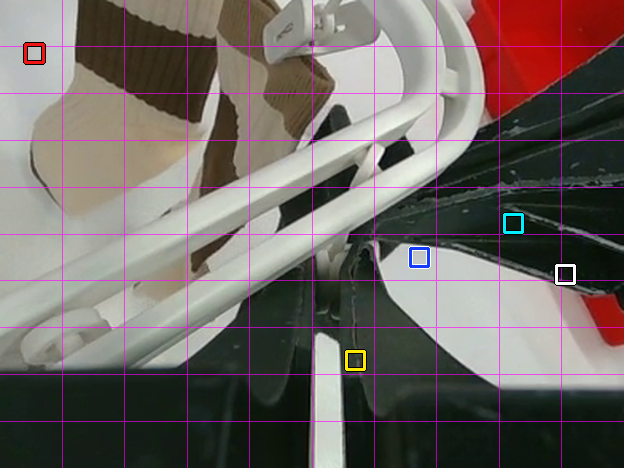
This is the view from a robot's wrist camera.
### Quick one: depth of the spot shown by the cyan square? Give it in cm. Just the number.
17.4

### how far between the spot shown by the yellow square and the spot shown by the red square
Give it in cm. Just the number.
54.4

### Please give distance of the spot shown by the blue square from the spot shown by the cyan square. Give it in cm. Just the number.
44.8

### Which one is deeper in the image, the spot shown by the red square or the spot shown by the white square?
spot shown by the red square

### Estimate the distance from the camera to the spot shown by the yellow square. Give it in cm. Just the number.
8.2

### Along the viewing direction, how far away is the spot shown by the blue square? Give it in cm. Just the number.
61.8

